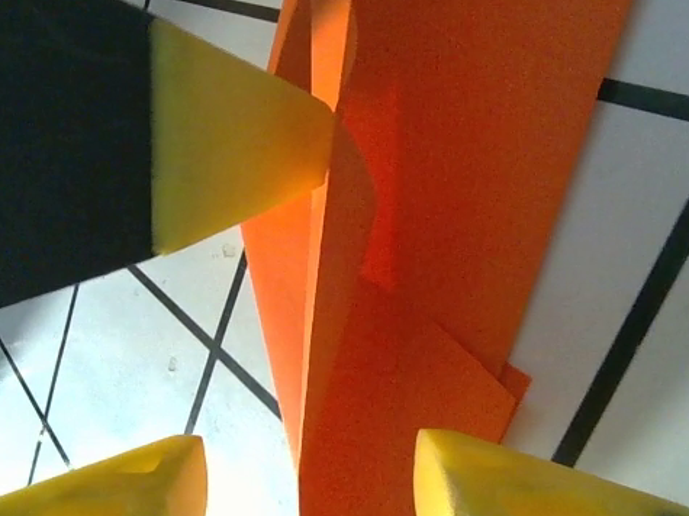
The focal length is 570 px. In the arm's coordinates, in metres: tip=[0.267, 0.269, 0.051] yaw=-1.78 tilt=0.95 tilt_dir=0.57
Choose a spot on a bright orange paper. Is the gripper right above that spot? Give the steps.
Bright orange paper: pixel (456, 21)
Where the gripper would land: (441, 431)
Offset right in the picture ≈ 0.012 m
Offset up in the picture ≈ 0.087 m
Picture right, in the arm's axes = (cos(yaw), sin(yaw)) = (cos(-1.78), sin(-1.78)) = (-0.208, -0.978)
Picture up, in the arm's axes = (-sin(yaw), cos(yaw)) = (0.978, -0.208)
Move = offset right × picture right + offset up × picture up = 0.012 × (-0.208, -0.978) + 0.087 × (0.978, -0.208) = (0.083, -0.030) m
Goal = tip + move = (0.267, 0.269) + (0.083, -0.030) = (0.350, 0.239) m
Distance to move = √(0.083² + (-0.030)²) = 0.088 m
Lined up (within 0.02 m)? 0.088 ≥ 0.02, so no
